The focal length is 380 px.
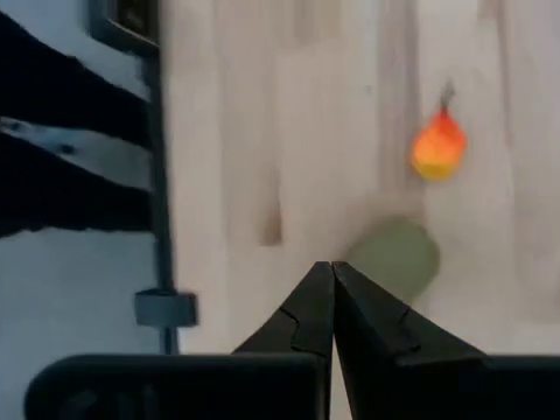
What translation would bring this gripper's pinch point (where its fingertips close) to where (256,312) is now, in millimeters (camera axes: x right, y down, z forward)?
(-31, 53, 158)

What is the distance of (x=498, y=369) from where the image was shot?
0.033 metres

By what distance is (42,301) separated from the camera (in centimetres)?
124.5

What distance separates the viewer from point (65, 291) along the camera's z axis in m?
1.204

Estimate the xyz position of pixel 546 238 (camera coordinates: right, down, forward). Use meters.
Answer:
(0.144, 0.015, 0.197)

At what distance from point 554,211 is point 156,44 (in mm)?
281

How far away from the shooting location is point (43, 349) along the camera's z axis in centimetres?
124.3

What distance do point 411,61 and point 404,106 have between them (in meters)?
0.027

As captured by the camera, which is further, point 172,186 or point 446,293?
point 172,186

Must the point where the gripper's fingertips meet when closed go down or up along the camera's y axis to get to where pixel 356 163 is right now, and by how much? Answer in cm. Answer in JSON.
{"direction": "up", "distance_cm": 4.8}

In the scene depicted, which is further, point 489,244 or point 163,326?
point 163,326

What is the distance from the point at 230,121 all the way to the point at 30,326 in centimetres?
135.3

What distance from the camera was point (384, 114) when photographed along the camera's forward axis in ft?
0.750

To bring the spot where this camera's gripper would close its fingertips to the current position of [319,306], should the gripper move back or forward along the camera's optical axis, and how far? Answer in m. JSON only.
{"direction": "back", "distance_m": 0.034}

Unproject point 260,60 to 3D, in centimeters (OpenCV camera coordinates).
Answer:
(-1.3, -10.3, 25.9)

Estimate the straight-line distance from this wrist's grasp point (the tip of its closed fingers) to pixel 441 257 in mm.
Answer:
136

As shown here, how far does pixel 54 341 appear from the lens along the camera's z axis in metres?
1.223

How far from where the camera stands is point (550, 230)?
196 mm

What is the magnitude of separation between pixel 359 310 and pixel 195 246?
226mm

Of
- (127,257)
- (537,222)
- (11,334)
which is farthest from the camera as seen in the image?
(11,334)

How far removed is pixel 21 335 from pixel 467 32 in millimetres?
1549

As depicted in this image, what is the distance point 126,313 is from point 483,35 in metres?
1.129

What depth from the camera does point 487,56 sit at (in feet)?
0.675

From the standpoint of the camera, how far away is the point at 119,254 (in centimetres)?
112.0

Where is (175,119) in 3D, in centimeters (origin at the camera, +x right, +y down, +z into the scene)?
(-7.9, -6.9, 28.8)

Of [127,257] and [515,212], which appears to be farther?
[127,257]

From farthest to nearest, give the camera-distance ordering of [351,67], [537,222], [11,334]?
[11,334], [351,67], [537,222]
